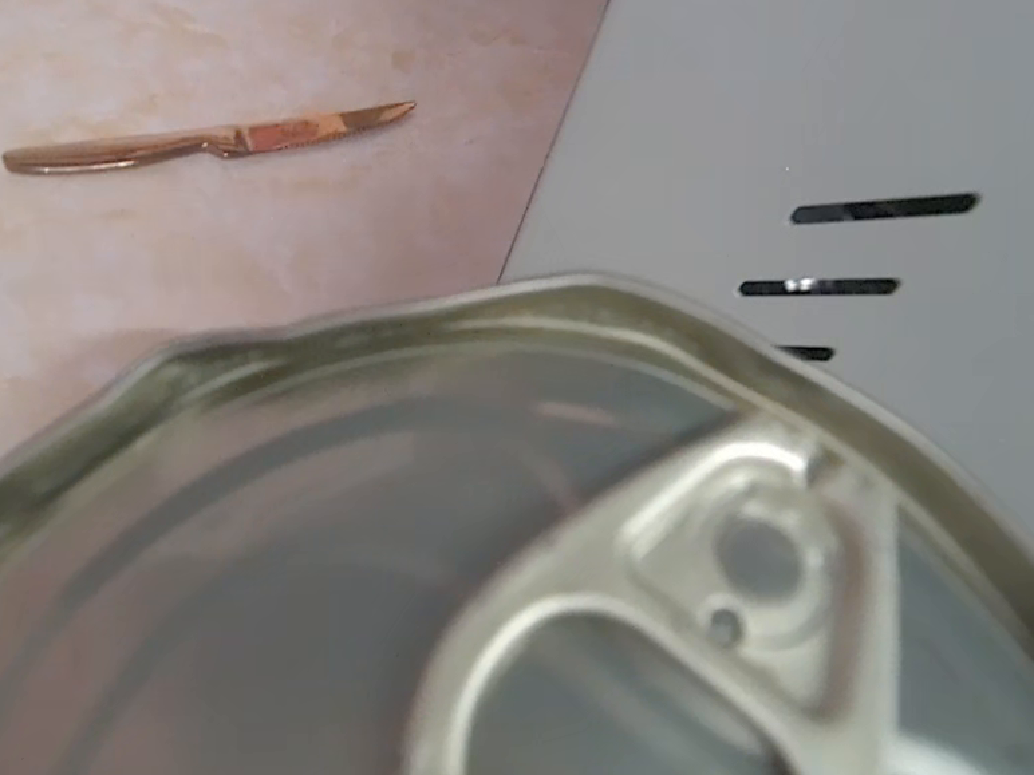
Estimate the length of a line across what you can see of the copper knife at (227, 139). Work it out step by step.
Real size ≈ 20.2 cm
Opposite edges: (5, 166), (397, 120)
Size in the image = √((397 - 5)² + (166 - 120)²) = 395 px
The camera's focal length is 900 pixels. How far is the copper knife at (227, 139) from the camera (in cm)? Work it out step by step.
Distance = focal length × real size / size in the image = 900 × 20.2 / 395 = 46.0 cm
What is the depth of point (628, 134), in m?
0.165
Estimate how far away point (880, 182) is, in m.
0.142
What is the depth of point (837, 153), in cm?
14.4
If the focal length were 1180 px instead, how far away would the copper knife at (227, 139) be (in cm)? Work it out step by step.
Distance = focal length × real size / size in the image = 1180 × 20.2 / 395 = 60.3 cm
